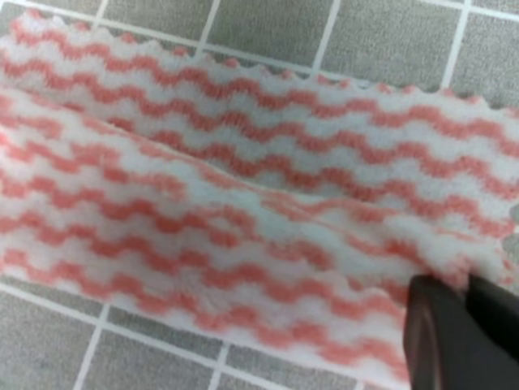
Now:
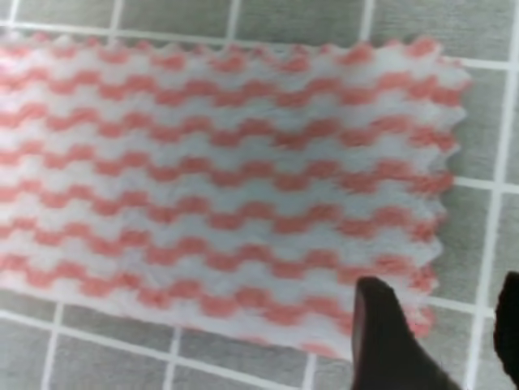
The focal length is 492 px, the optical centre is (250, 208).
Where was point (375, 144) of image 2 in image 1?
[448, 185]
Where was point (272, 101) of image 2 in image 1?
[351, 131]
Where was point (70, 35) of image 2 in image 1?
[158, 41]
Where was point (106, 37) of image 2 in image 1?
[194, 49]
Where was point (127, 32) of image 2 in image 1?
[216, 48]
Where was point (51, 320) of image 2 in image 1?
[96, 315]
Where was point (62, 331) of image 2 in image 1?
[106, 328]
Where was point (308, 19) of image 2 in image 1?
[394, 63]
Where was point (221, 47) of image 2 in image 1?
[308, 76]
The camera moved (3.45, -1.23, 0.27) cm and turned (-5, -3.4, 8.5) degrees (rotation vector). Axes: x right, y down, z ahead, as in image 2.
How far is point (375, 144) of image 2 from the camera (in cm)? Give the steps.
In image 1: (448, 185)
Lens distortion: small
Corrected for the turn = (448, 185) rotated by (5, 3.4, -8.5) degrees = (476, 108)
Disparity in x = 476 - 375 = 101 px
Pixels from centre = 476 - 250 = 226 px
Depth = (focal length * move right - pixels from centre * move ahead) / disparity = (492 * 3.45 - 226 * 0.27) / 101 = (1697.4 - 61.02) / 101 = 1636.38 / 101 = 16.2 cm
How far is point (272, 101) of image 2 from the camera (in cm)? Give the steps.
In image 1: (351, 131)
Lens distortion: small
Corrected for the turn = (351, 131) rotated by (5, 3.4, -8.5) degrees = (368, 68)
Disparity in x = 368 - 272 = 96 px
Pixels from centre = 368 - 250 = 118 px
Depth = (focal length * move right - pixels from centre * move ahead) / disparity = (492 * 3.45 - 118 * 0.27) / 96 = (1697.4 - 31.86) / 96 = 1665.54 / 96 = 17.3 cm
